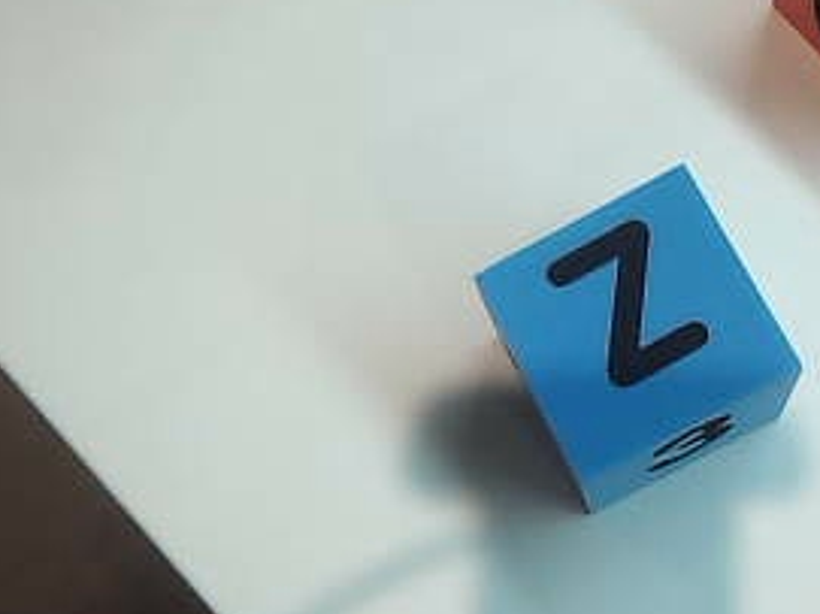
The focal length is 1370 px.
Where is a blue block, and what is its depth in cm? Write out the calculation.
Location: (646, 340)
Opposite edges: (532, 392), (750, 281)
Size in the image = sqrt((750 - 532)^2 + (392 - 281)^2) = 245 px
True size ≈ 5.0 cm
Depth = focal length * true size / size in the image = 1370 * 5.0 / 245 = 28.0 cm
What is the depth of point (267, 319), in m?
0.34
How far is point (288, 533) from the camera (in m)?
0.33
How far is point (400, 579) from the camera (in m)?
0.32
